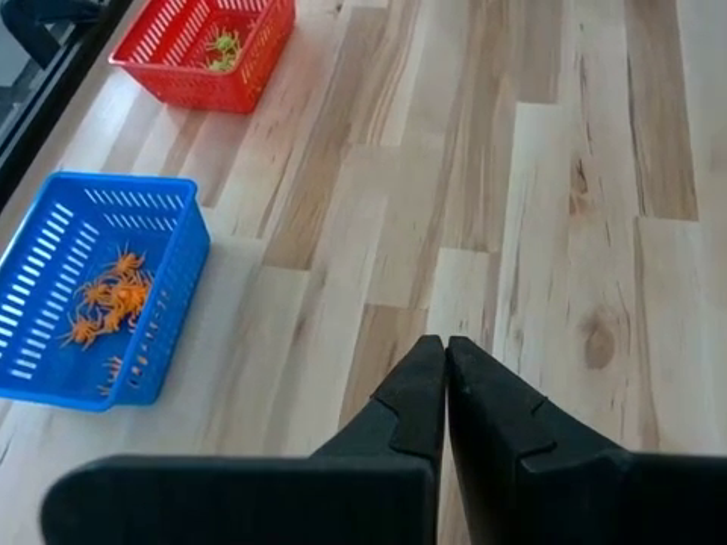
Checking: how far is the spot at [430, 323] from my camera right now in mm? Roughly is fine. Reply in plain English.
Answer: It's about 323 millimeters away.
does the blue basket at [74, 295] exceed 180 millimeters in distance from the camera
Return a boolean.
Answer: true
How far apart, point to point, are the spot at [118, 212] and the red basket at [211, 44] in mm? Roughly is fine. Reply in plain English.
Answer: Just about 205 millimeters.
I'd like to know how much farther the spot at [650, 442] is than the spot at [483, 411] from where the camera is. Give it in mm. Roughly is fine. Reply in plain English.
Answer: It's 195 millimeters deeper.
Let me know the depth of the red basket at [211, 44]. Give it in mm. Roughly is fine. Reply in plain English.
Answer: Looks like 480 millimeters.
